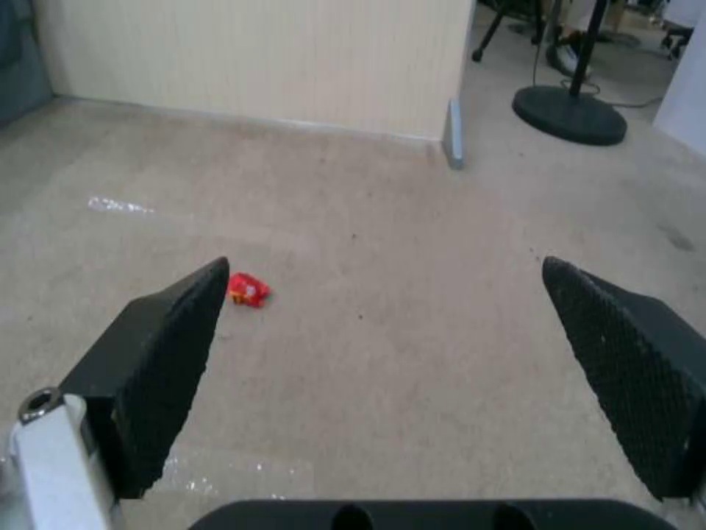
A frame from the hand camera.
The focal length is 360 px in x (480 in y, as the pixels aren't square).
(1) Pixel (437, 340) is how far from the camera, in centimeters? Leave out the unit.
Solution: 56
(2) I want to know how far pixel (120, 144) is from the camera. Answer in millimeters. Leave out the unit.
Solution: 941
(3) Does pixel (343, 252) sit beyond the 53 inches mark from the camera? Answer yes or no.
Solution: No
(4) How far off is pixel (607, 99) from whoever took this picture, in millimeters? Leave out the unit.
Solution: 1565
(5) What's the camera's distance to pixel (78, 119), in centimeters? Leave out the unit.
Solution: 102
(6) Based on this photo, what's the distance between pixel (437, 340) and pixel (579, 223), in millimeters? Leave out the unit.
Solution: 510
